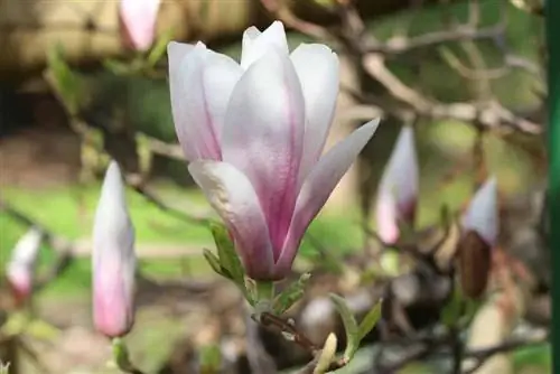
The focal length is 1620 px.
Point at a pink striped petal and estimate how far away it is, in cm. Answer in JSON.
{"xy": [269, 137], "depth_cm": 63.9}
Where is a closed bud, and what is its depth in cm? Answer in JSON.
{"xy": [112, 258], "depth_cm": 76.3}
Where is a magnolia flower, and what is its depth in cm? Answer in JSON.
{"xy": [262, 140], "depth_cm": 63.9}
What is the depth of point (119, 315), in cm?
78.3
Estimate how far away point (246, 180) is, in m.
0.638
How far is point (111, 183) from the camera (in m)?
0.749
